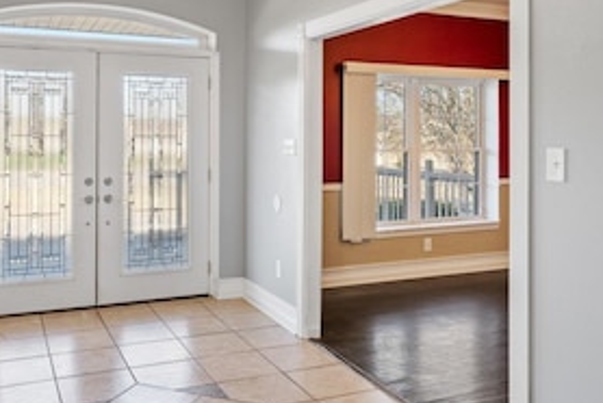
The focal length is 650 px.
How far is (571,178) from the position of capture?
8.49 feet

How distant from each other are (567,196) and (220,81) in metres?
3.70

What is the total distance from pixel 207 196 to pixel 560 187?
3.67 meters

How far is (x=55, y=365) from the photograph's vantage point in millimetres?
4195

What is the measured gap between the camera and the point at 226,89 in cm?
572

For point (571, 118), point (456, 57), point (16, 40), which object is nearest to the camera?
point (571, 118)

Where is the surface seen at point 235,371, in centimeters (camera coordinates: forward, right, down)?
(415, -42, 104)

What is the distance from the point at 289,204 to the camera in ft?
16.4

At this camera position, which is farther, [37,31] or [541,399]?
[37,31]

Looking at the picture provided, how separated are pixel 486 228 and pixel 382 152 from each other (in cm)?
143

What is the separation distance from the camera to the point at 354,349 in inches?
181

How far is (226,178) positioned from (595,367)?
3798mm

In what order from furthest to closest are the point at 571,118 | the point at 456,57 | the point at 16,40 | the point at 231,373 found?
the point at 456,57 → the point at 16,40 → the point at 231,373 → the point at 571,118

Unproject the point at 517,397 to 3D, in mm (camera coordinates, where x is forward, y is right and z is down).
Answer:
(2899, 913, 821)

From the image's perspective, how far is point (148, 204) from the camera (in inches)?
221

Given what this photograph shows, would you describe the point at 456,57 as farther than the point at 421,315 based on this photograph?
Yes

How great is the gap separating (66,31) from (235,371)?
3071 millimetres

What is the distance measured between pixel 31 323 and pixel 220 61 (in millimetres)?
2658

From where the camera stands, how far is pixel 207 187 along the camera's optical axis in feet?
19.0

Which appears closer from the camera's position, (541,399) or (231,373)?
(541,399)

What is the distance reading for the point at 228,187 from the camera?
5.82 m

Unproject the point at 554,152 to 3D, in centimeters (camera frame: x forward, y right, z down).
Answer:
(264, 102, -21)

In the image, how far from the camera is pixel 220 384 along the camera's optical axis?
3.95 m
